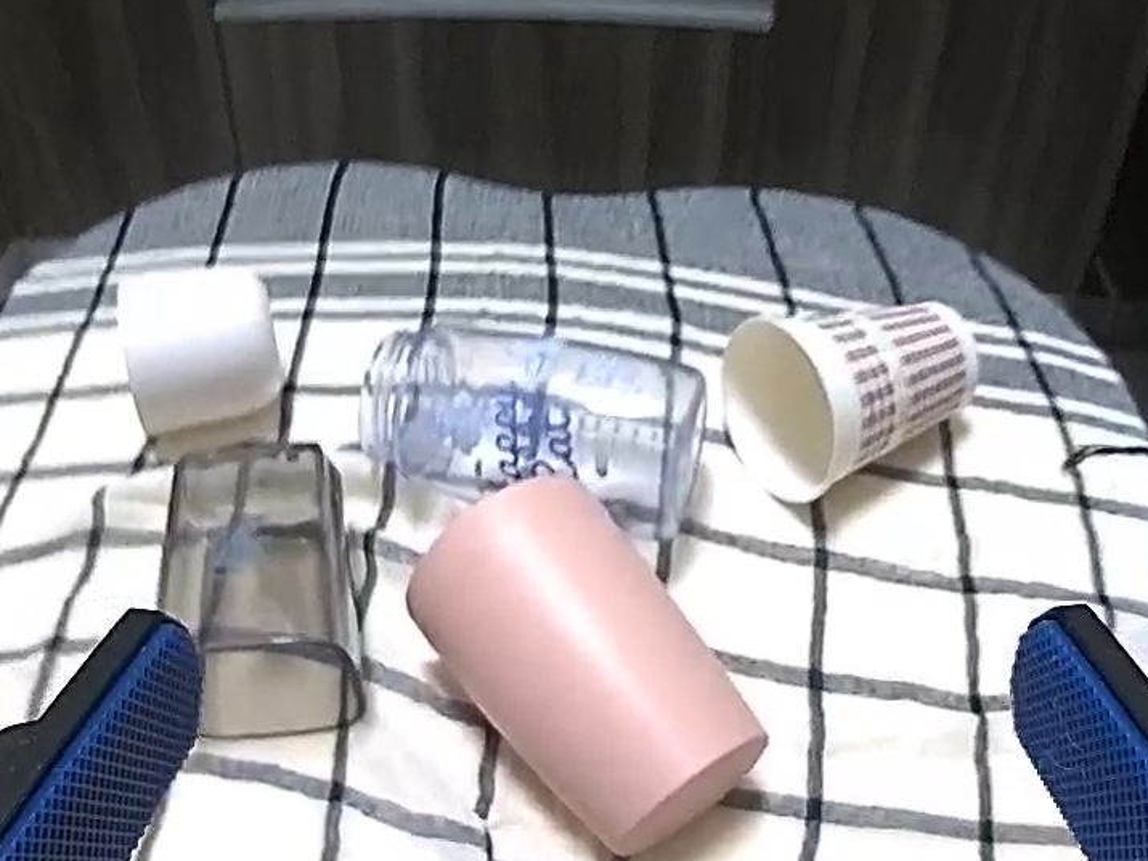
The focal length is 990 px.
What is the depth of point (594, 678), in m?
0.270
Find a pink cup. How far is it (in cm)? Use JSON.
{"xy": [559, 633], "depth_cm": 27.9}
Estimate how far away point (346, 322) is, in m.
0.481
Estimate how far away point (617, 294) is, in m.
0.497
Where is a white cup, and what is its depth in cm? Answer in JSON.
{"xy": [193, 328], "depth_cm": 38.6}
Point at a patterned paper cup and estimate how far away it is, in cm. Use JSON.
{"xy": [827, 394], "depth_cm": 35.4}
